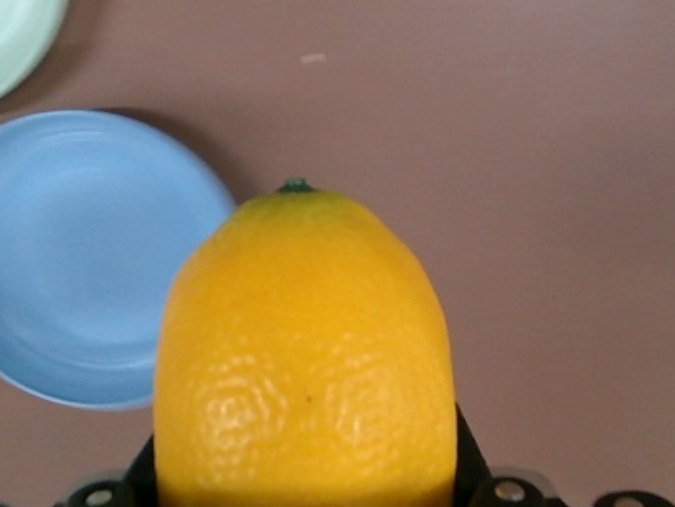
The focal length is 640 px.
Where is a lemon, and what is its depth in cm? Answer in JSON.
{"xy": [307, 398], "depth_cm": 10.2}
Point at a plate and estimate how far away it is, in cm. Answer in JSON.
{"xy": [65, 222], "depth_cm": 40.5}
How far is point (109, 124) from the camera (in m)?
0.379
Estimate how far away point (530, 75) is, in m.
0.392
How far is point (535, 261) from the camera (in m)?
0.425
